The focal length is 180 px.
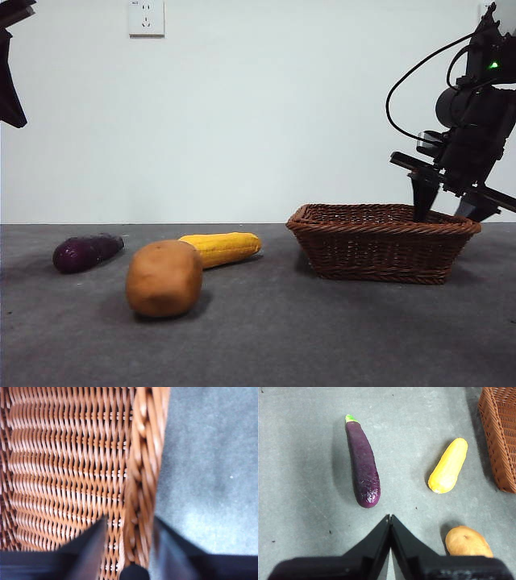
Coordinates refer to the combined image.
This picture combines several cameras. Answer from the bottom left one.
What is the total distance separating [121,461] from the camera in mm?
148

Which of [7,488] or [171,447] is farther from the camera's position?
[7,488]

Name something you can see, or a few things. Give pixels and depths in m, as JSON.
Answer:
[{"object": "table", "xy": [210, 467], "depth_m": 0.139}, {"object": "basket", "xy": [69, 467], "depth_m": 0.166}]

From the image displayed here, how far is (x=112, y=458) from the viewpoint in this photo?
0.15 m

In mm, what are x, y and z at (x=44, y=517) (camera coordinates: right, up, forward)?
(-91, -36, 189)

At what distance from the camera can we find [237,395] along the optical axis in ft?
0.40

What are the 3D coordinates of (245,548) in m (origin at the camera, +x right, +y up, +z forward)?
(0.088, -0.051, 0.142)

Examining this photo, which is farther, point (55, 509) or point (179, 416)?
point (55, 509)

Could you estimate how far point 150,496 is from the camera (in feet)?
0.32

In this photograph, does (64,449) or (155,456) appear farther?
(64,449)

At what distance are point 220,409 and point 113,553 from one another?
0.490ft

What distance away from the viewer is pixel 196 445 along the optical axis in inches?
5.47

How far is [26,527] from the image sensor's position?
0.654 feet

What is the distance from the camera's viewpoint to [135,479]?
0.10 m

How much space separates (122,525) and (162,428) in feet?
0.32

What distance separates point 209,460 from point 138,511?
73mm

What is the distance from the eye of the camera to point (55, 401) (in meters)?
0.16

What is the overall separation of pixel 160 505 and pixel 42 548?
0.14 metres
